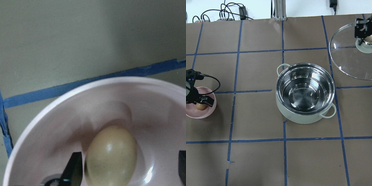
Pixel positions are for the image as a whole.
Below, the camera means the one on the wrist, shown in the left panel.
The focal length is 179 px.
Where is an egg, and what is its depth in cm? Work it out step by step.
Location: (110, 154)
Edges: (86, 155), (137, 155)
Size in pixels = 137 - 86 = 51 px
Actual size ~ 4.2 cm
Distance from the camera = focal length * actual size / size in pixels = 179 * 4.2 / 51 = 14.7 cm
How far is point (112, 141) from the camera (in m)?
0.142
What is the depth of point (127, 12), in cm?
16.8
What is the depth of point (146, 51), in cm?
17.1
